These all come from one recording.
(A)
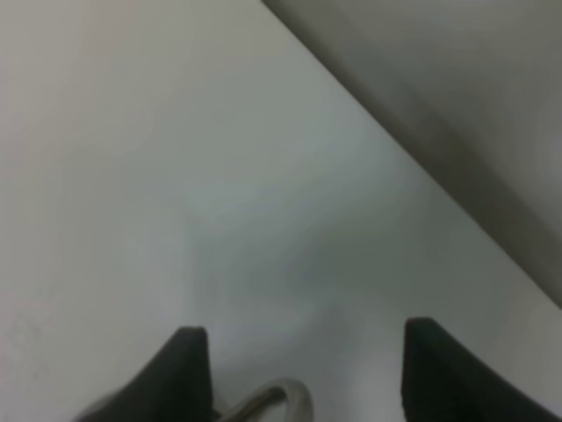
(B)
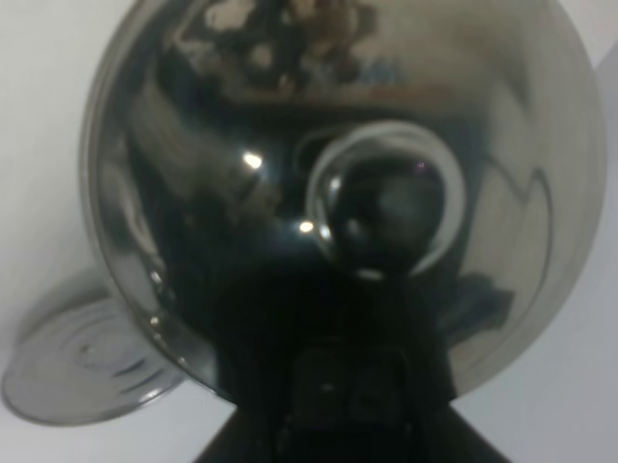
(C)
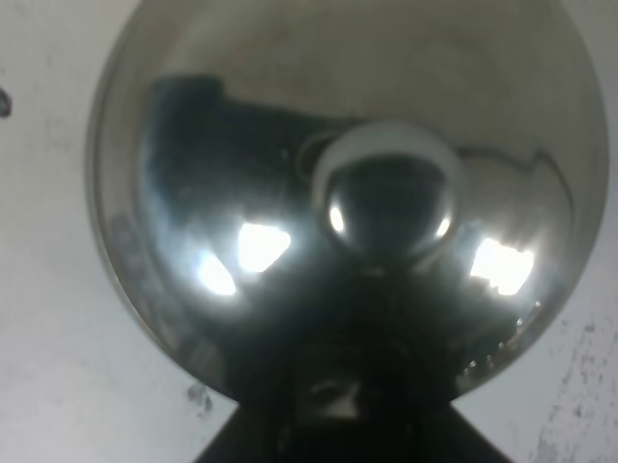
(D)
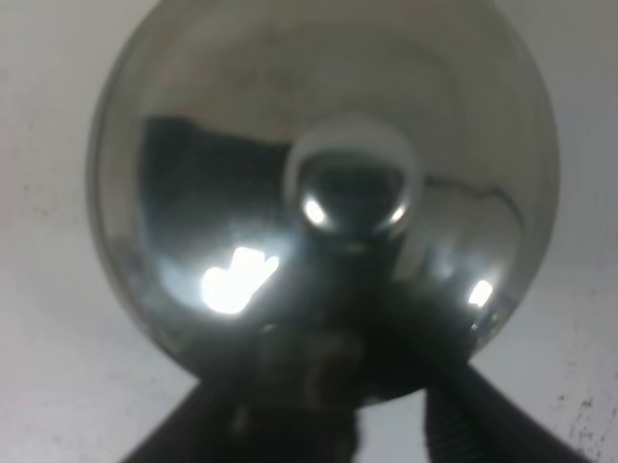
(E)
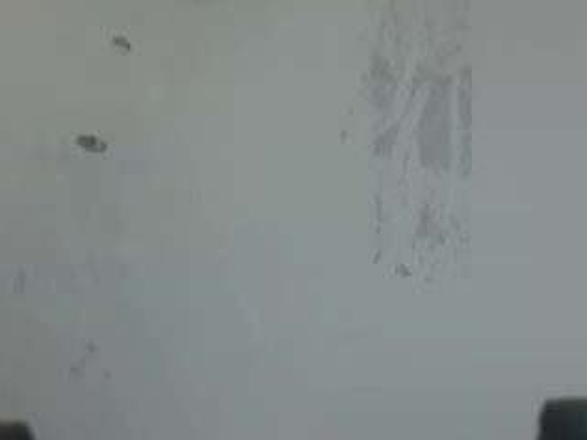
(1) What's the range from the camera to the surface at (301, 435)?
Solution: 0.388 meters.
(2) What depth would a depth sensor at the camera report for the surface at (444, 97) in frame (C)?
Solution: 0.177 meters.
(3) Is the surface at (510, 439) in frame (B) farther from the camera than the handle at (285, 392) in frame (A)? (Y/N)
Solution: Y.
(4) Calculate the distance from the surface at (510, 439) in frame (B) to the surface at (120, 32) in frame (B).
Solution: 0.324 meters.
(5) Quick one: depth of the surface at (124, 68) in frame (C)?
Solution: 0.177 meters.
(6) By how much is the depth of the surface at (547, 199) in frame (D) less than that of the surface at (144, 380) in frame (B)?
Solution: 0.111 meters.
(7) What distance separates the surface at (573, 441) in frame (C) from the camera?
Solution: 0.199 meters.
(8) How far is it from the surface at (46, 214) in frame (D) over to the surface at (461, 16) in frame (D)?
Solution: 0.138 meters.
